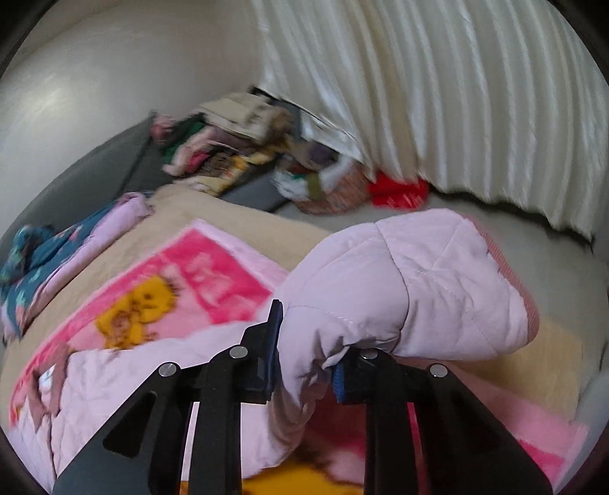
The camera sees the spot at pixel <449, 197> at a depth of 119 centimeters.
Looking through the camera, the spot at pixel <268, 199> is about 143 centimeters away.
Looking through the camera, the spot at pixel <163, 137> is about 141 centimeters away.
The distance from the spot at pixel <209, 149> to the spot at pixel <449, 197> is 151 centimeters.
The spot at pixel <258, 197> has a depth from the camera of 142 centimeters.
The distance from the camera to the spot at pixel <240, 312> is 28 centimeters.
